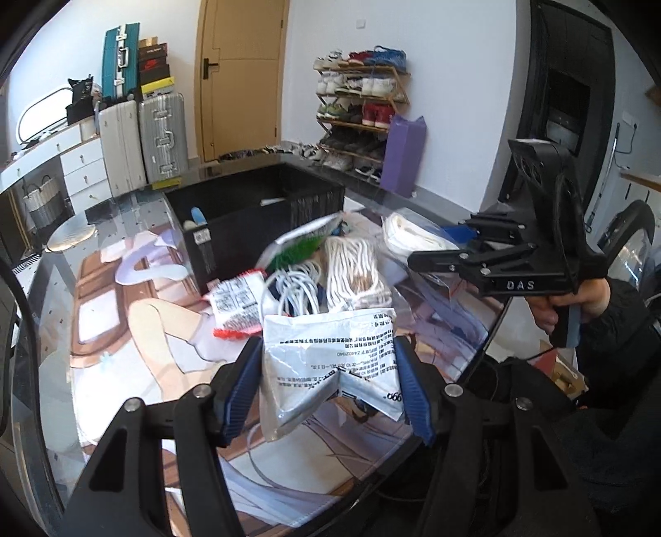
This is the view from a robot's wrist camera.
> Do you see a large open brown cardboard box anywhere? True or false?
false
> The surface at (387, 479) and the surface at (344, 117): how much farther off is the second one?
1435 millimeters
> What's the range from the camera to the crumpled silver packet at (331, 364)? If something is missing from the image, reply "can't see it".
112 millimeters
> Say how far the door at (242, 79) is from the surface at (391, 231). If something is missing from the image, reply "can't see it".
2568 millimeters
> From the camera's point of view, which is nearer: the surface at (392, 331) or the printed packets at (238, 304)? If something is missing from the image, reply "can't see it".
the surface at (392, 331)
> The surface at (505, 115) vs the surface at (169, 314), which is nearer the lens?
the surface at (169, 314)
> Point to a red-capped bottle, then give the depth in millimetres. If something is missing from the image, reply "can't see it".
can't see it
